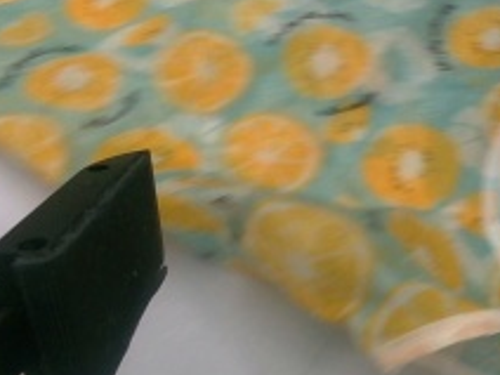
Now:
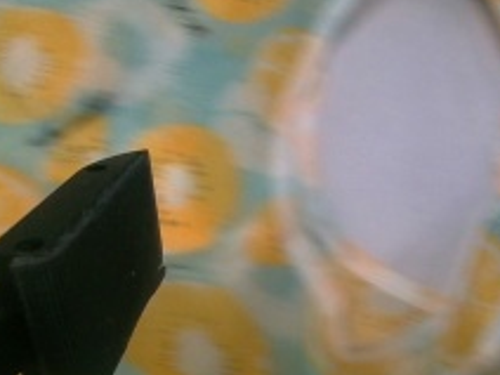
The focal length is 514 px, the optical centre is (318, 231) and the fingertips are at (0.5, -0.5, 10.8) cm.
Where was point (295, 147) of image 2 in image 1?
out of view
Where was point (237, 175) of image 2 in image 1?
[458, 168]
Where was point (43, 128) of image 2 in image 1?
[328, 105]
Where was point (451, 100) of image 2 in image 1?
out of view
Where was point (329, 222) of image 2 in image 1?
out of view
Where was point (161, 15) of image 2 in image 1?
[422, 51]
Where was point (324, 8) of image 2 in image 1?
out of view
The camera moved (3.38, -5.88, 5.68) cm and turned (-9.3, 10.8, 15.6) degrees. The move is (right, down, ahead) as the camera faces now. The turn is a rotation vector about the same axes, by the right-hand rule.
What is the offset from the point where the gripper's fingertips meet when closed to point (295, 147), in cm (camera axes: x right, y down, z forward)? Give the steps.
Match in image 1: out of view, so can't triangulate
Depth by eye ≈ 18.9 cm
Right of the camera = (x - centre x) * depth / focal length = (295 - 318) * 18.9 / 514 = -0.8 cm
Down from the camera = (y - centre y) * depth / focal length = (147 - 231) * 18.9 / 514 = -3.1 cm
From the fingertips = (right, down, depth) - fingertips = (-0.8, -3.1, 18.9) - (0.5, -0.5, 10.8) = (-1.3, -2.6, 8.1) cm
Is that point where the fingertips would close? no
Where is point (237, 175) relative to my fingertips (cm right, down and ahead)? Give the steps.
Match in image 1: (458, 168)
Lens distortion: small
Without the rotation = (458, 168) rotated by (9.3, -10.8, -15.6) degrees = (329, 62)
Disparity in y = 62 - 175 = -113 px
Pixels from centre = 62 - 231 = -169 px
Depth = (focal length * move down - pixels from centre * move ahead) / disparity = (514 * (-5.88) - (-169) * 5.68) / (-113) = (-3022.32 - (-959.92)) / (-113) = -2062.4 / (-113) = 18.3 cm
Right of the camera = (x - centre x) * depth / focal length = (237 - 318) * 18.3 / 514 = -2.9 cm
Down from the camera = (y - centre y) * depth / focal length = (175 - 231) * 18.3 / 514 = -2.0 cm
From the fingertips = (right, down, depth) - fingertips = (-2.9, -2.0, 18.3) - (0.5, -0.5, 10.8) = (-3.4, -1.5, 7.5) cm
Is that point where the fingertips would close? no
